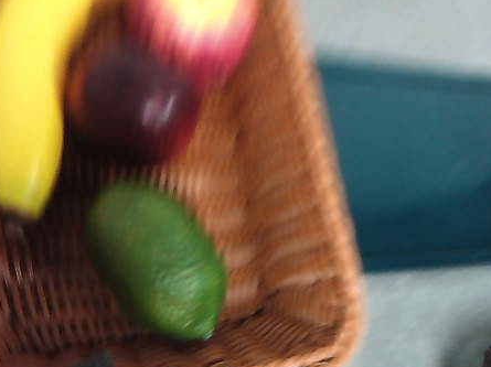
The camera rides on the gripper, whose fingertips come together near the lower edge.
Q: To center the red-orange fruit seen at <199, 15> on the gripper's axis, what sideways and vertical motion is required? No need to be exact.
A: 0.05 meters left, 0.09 meters up
Q: does the gripper's pointing line pass within 0.03 meters of the avocado seen at <157, 260>
A: nope
Q: Can you tell me the distance from the gripper's fingers to the banana seen at <22, 88>? No need to be exact.
A: 0.20 meters
Q: To center the dark maroon fruit seen at <132, 100> on the gripper's axis, what sideways and vertical motion is required? No need to be exact.
A: 0.08 meters left, 0.05 meters up
Q: how far left-right is the wicker basket seen at <320, 214> relative to the hand
No need to be exact.
A: 0.01 meters right
